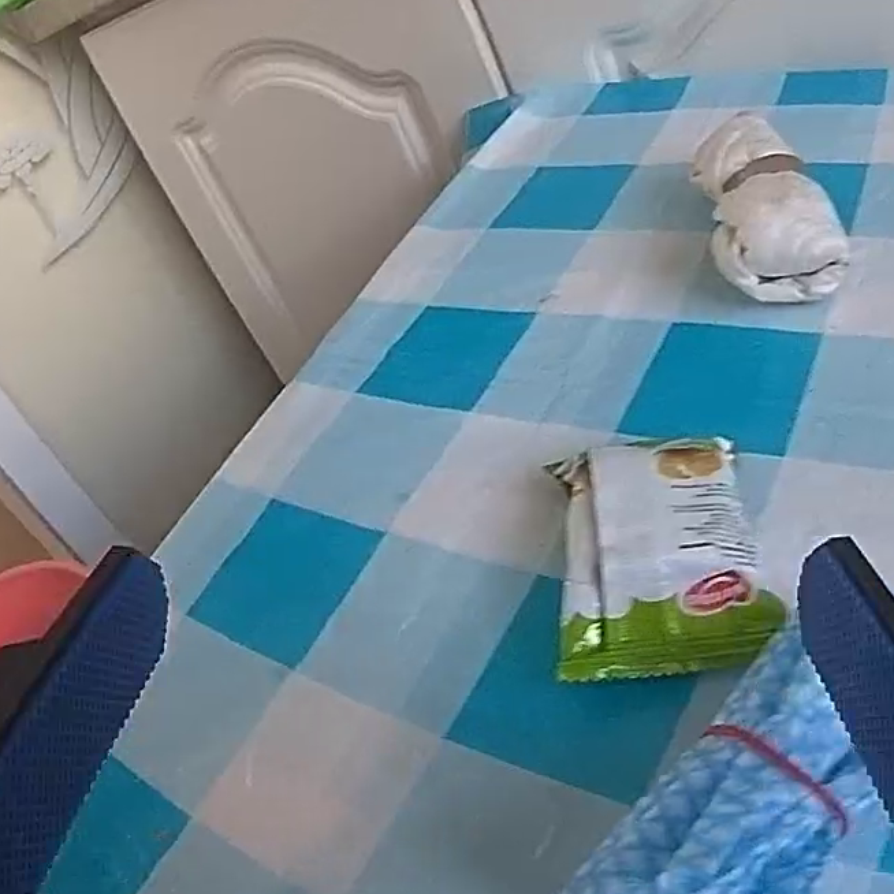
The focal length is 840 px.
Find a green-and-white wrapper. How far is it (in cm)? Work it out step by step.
Location: (663, 555)
Edge pixels: (565, 566), (756, 552)
Apparent span = sqrt((756 - 565)^2 + (566 - 552)^2) = 192 px
Actual span ≈ 4.9 cm
Distance = focal length * actual span / apparent span = 840 * 4.9 / 192 = 21.4 cm
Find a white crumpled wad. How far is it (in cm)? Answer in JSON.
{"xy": [773, 227], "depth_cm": 27.0}
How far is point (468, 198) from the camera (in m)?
0.43
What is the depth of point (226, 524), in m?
0.30
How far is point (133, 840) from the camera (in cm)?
19.7
